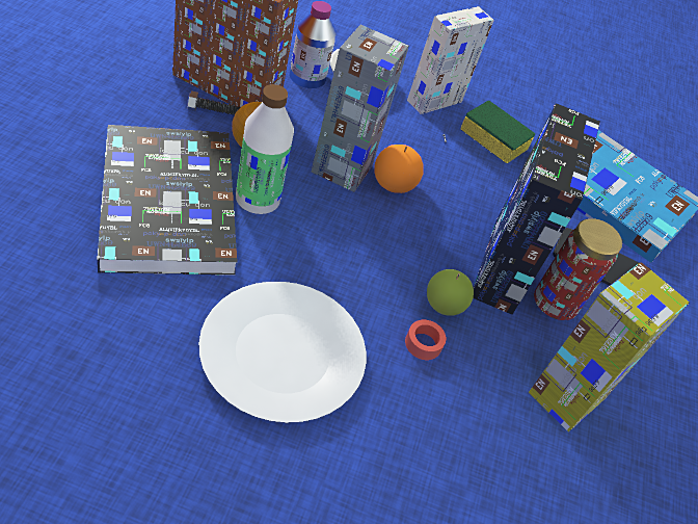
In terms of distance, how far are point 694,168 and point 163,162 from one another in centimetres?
89.2

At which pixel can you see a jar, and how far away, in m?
(578, 268), 0.959 m

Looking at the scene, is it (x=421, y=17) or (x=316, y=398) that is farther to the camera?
(x=421, y=17)

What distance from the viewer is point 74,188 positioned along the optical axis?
1.01 meters

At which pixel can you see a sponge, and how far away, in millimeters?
(498,131), 1223 millimeters

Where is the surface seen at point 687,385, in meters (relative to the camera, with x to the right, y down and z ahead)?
(0.444, 0.162, 1.010)

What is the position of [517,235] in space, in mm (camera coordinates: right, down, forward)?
(203, -32, 931)

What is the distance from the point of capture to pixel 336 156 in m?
1.08

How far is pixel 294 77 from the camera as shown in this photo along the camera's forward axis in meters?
1.25

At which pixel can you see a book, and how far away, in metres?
(166,203), 0.994 metres

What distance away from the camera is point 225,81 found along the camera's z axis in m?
1.16

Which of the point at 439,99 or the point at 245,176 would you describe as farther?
the point at 439,99

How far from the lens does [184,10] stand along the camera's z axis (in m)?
1.11

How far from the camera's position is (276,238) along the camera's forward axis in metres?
1.03

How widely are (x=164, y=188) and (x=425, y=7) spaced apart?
72.8cm

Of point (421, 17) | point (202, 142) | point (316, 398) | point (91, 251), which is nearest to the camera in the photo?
point (316, 398)

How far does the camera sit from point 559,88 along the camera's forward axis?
140.2 cm

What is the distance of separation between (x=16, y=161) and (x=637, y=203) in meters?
0.89

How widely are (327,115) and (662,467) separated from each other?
2.001ft

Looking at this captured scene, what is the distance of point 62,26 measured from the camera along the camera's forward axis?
122.2cm

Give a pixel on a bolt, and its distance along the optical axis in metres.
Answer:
(209, 104), 1.149 metres
